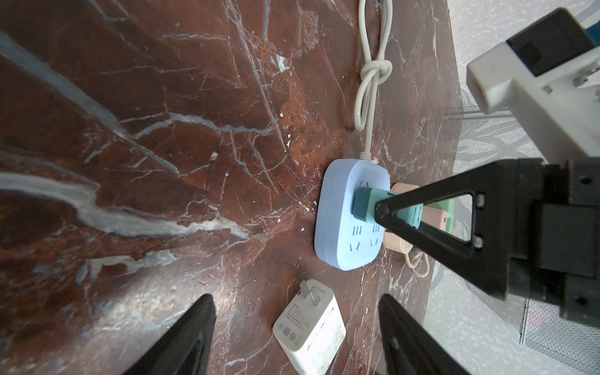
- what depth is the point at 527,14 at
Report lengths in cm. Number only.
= 43.7
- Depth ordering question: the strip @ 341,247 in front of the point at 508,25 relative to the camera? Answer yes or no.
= yes
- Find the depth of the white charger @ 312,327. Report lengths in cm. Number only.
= 16.5
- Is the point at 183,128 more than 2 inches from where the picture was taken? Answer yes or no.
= yes
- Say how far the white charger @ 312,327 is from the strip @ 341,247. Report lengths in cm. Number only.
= 6.3
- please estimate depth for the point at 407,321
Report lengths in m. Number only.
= 0.075
